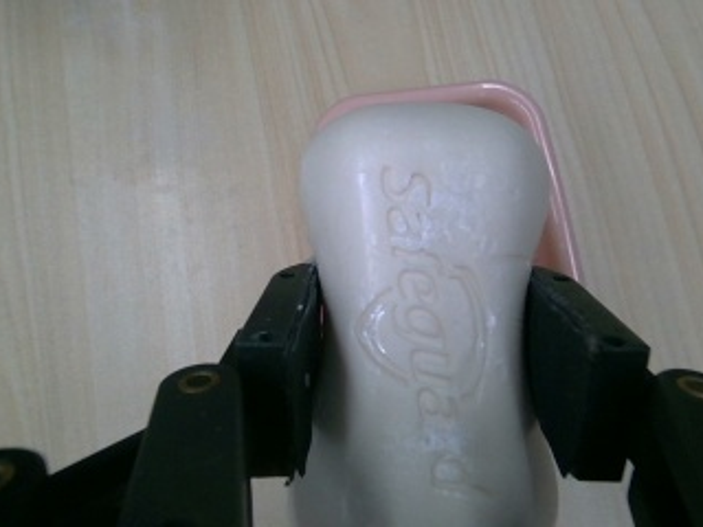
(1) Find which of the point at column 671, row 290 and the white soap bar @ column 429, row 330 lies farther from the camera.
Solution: The point at column 671, row 290 is more distant.
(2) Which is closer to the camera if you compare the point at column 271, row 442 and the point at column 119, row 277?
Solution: The closer one is the point at column 271, row 442.
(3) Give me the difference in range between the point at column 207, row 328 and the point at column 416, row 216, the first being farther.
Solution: It's 0.117 metres farther away.
